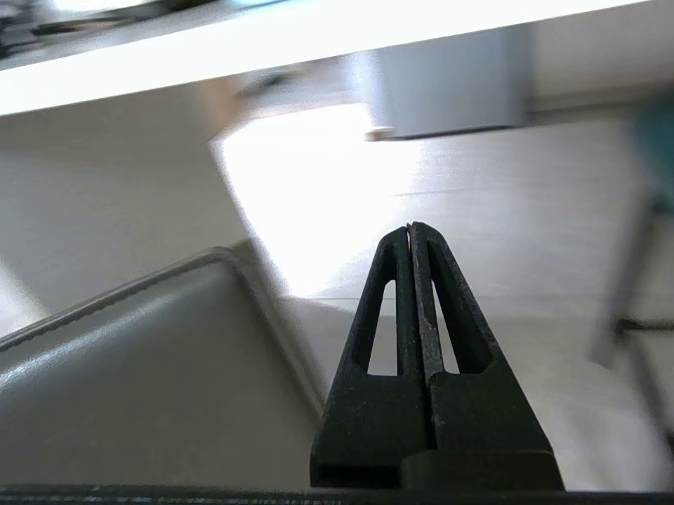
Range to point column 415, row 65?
202.4 cm.

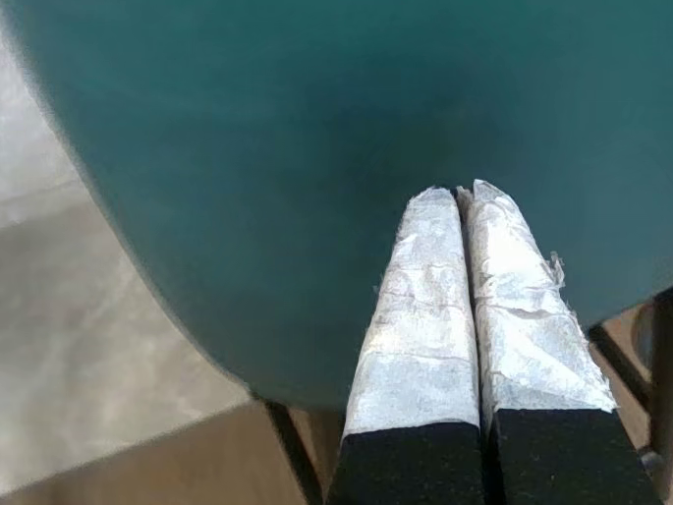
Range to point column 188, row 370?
100.6 cm.

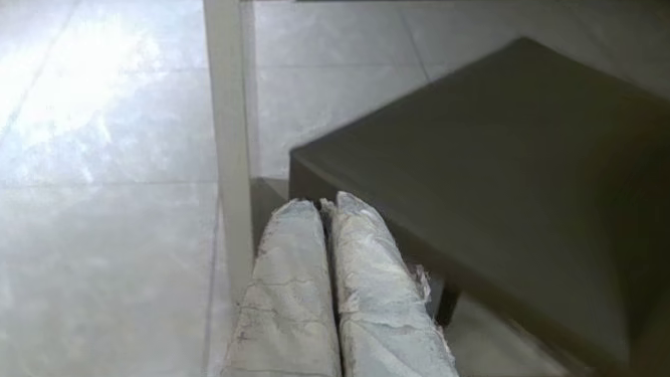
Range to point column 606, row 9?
253.9 cm.

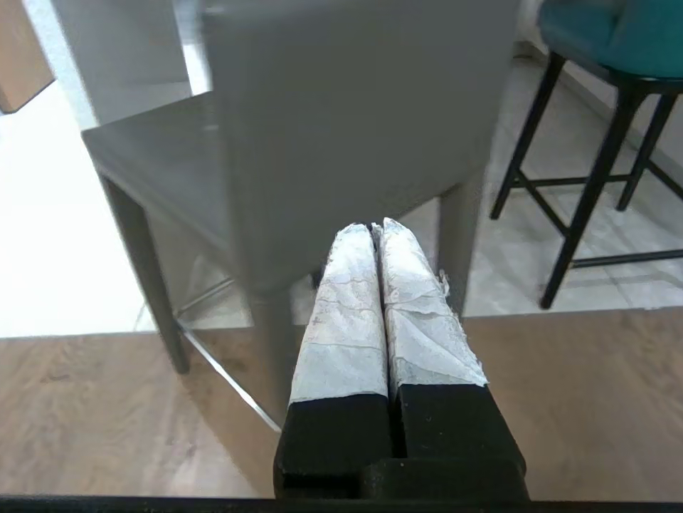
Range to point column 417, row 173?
53.0 cm.

